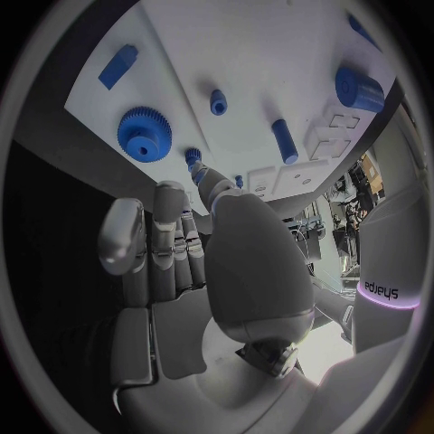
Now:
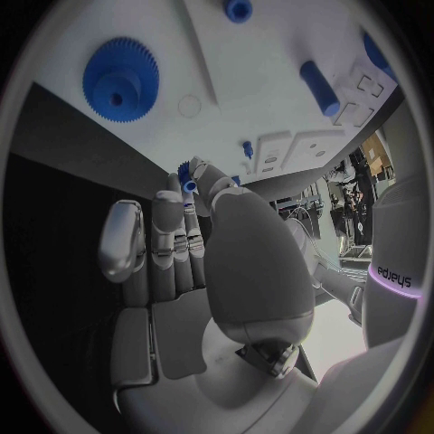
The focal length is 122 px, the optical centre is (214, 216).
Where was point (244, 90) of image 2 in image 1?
[231, 144]
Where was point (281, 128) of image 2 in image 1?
[266, 165]
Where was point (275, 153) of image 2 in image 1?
[263, 183]
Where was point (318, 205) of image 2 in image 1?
[319, 226]
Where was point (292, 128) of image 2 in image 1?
[276, 164]
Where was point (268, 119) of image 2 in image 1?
[254, 160]
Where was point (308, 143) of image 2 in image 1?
[292, 174]
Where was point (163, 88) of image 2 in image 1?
[174, 141]
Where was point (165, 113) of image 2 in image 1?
[176, 157]
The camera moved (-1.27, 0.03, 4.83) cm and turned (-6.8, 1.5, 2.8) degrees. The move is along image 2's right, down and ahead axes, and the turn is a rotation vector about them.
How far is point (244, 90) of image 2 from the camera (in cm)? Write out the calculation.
In image 1: (231, 144)
Lens distortion: too large to triangulate
Depth ~ 8.6 cm
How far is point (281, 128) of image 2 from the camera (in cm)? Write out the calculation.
In image 1: (266, 165)
Lens distortion: too large to triangulate
Depth ~ 14.1 cm
